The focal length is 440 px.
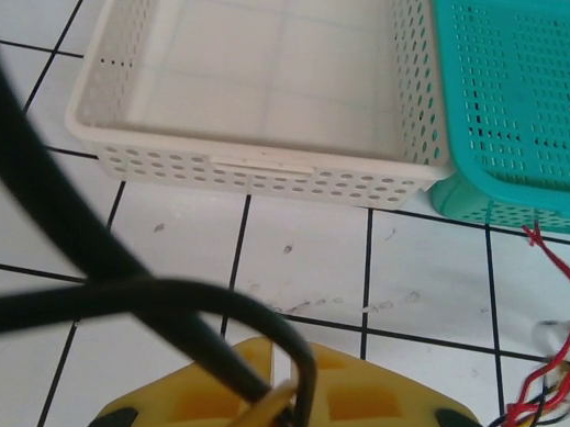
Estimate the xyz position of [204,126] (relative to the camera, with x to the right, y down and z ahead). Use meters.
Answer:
(-0.068, -0.074, 0.367)

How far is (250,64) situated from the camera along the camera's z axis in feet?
1.321

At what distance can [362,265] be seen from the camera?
337 millimetres

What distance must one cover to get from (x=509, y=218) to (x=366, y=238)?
0.109 m

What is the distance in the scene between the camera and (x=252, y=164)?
27.8cm

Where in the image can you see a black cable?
[28, 175]

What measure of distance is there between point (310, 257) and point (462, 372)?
0.135 meters

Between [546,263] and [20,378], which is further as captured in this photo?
[546,263]

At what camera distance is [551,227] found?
1.144 feet

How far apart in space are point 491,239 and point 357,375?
327 millimetres

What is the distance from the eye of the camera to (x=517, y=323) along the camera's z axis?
13.11 inches

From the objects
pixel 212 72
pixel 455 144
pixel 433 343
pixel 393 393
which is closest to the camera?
pixel 393 393

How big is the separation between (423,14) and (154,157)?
242mm

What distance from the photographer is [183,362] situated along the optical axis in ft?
0.956

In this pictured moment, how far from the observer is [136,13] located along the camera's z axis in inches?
14.32

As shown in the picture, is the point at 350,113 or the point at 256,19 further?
the point at 256,19

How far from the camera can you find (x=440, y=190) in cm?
33.7

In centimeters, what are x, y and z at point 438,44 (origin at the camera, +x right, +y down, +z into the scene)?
(10.7, -11.8, 30.1)
